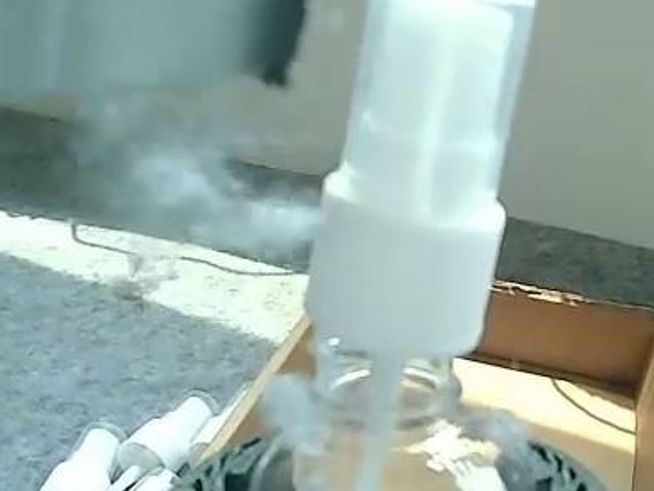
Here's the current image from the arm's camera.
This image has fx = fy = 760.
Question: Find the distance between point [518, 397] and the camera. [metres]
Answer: ~0.33 metres.

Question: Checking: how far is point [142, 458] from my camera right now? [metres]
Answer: ~0.29 metres.

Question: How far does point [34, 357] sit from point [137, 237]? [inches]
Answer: ~5 inches.

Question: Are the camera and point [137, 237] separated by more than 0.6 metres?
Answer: No.

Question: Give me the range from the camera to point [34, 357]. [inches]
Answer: ~15 inches.

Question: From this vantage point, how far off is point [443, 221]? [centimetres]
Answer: ~9 centimetres.

